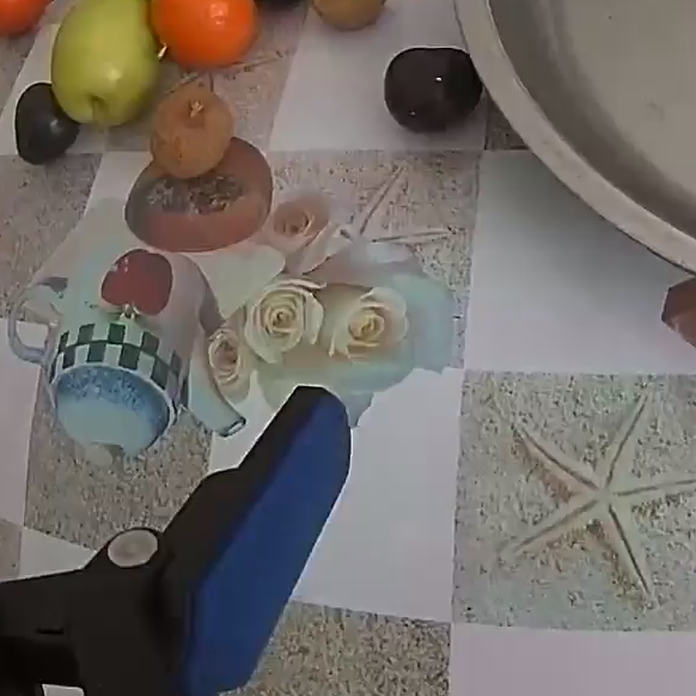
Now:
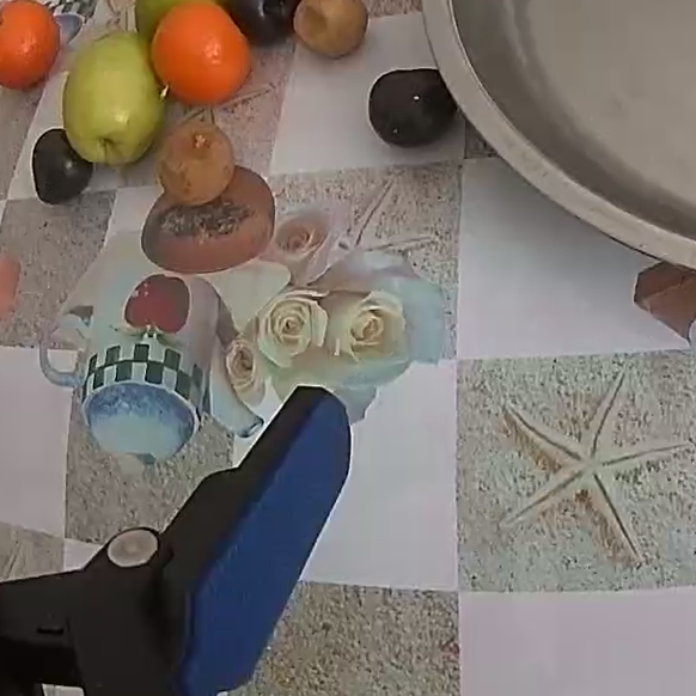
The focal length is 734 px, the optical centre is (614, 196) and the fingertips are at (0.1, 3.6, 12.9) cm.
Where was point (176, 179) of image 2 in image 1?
[167, 147]
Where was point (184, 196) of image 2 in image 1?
[175, 167]
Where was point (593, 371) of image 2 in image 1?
[613, 392]
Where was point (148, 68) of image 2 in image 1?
[147, 26]
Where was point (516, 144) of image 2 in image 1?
[549, 135]
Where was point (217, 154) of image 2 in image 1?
[213, 124]
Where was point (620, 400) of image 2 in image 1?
[640, 425]
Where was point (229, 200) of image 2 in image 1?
[223, 174]
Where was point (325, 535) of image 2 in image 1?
[319, 548]
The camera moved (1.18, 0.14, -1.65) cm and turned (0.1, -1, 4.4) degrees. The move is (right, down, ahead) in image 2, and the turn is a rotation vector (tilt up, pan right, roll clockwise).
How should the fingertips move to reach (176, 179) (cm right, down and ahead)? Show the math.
Same point in image 1: (167, 147)
Lens distortion: too large to triangulate
Estimated depth: about 19.7 cm
Right of the camera: about -13.5 cm
Down from the camera: about -0.5 cm
From the fingertips = (right, down, depth) - fingertips = (-13.5, -0.5, 19.7) - (0.1, 3.6, 12.9) = (-13.6, -4.1, 6.8) cm
Would the fingertips close on that exact spot? no
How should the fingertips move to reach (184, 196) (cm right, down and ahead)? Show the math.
Same point in image 1: (175, 167)
Lens distortion: too large to triangulate
Estimated depth: about 20.1 cm
Right of the camera: about -13.4 cm
Down from the camera: about 0.0 cm
From the fingertips = (right, down, depth) - fingertips = (-13.4, 0.0, 20.1) - (0.1, 3.6, 12.9) = (-13.5, -3.6, 7.2) cm
Would the fingertips close on that exact spot? no
